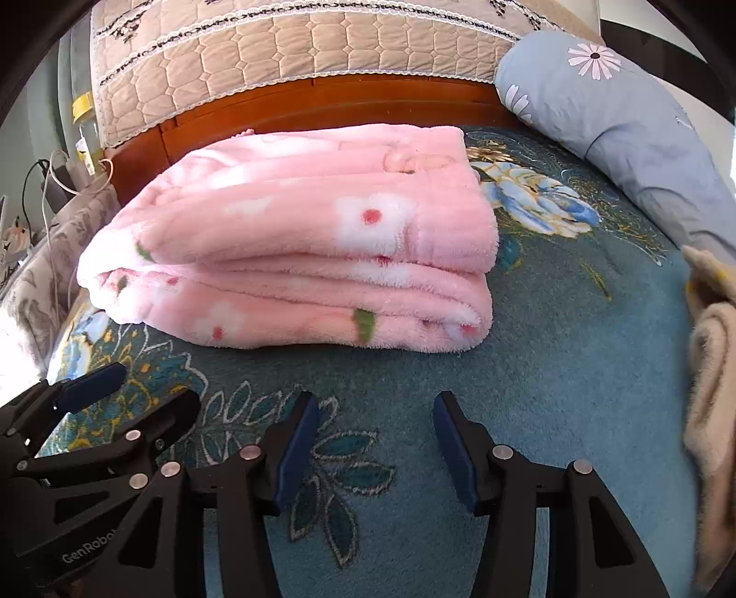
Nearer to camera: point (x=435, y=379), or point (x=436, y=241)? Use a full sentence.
Between point (x=435, y=379) and point (x=436, y=241), the one that comes first in depth is point (x=436, y=241).

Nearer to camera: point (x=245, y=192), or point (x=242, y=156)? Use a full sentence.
Between point (x=245, y=192) and point (x=242, y=156), the one that comes first in depth is point (x=245, y=192).

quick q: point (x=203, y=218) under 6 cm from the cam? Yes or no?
no

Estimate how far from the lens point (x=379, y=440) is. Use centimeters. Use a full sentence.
The range from the camera to point (x=379, y=440) is 11.0 cm.

